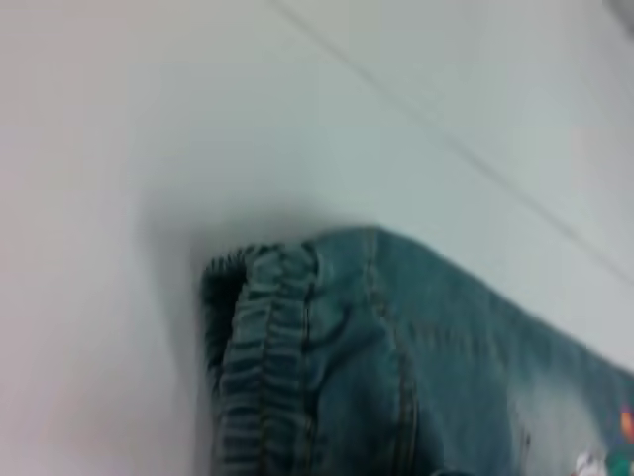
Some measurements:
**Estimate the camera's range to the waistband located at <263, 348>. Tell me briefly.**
Maybe 258 mm.

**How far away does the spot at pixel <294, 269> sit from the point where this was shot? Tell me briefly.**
269 mm or so.

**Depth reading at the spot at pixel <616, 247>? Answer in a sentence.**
It's about 650 mm away.

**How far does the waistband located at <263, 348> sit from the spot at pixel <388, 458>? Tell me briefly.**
~81 mm

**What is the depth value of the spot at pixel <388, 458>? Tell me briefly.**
Looks like 279 mm.

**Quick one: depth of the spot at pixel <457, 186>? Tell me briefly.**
Roughly 451 mm from the viewpoint.

